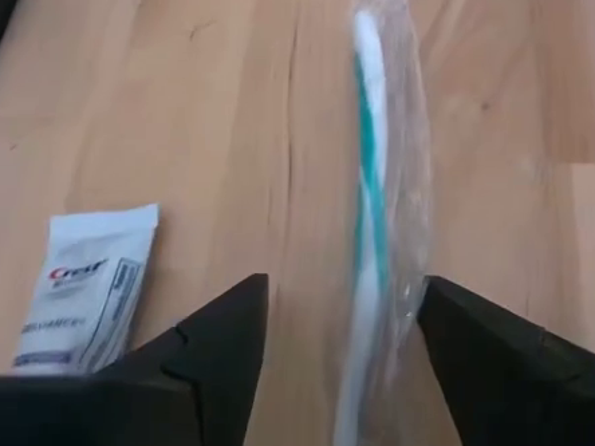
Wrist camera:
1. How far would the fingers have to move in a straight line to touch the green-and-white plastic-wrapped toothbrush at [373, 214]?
around 0.8 in
